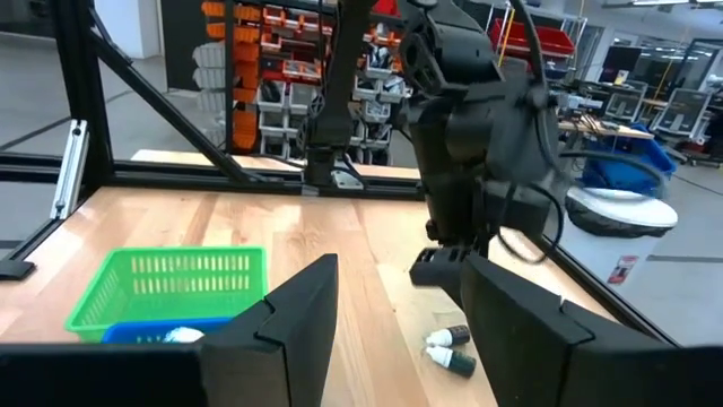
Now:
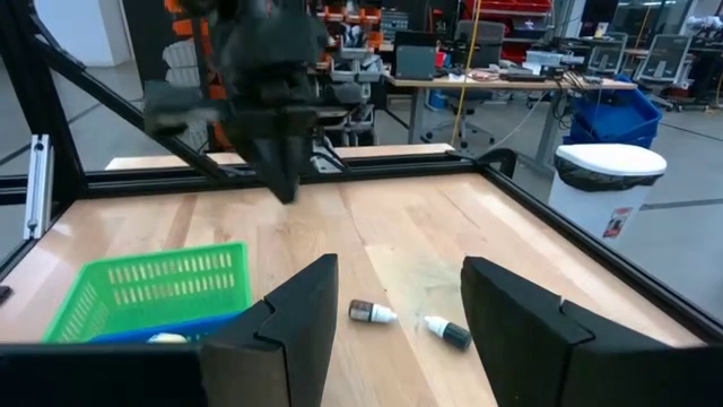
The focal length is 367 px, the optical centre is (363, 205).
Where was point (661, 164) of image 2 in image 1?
[672, 217]
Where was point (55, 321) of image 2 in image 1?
[82, 303]
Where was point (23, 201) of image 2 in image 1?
[53, 181]
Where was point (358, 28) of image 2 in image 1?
[385, 50]
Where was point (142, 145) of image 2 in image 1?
[164, 138]
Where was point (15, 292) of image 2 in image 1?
[38, 269]
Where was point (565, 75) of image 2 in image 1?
[583, 117]
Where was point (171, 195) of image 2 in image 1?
[193, 191]
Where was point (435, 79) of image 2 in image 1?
hidden
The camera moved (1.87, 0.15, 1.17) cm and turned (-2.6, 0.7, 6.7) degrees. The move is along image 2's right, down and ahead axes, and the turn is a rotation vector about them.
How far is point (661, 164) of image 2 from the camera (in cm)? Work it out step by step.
Match in image 1: (672, 217)
Lens distortion: small
Corrected for the turn = (672, 217) rotated by (2.6, -0.7, -6.7) degrees = (663, 165)
Parallax in x = 663 - 661 = 2 px, too small to triangulate
Depth by eye ≈ 152.9 cm
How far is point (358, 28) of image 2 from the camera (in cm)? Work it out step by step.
Match in image 1: (385, 50)
Lens distortion: small
Corrected for the turn = (385, 50) rotated by (2.6, -0.7, -6.7) degrees = (361, 29)
Parallax in x = 361 - 358 = 3 px, too small to triangulate
Depth by eye ≈ 205.8 cm
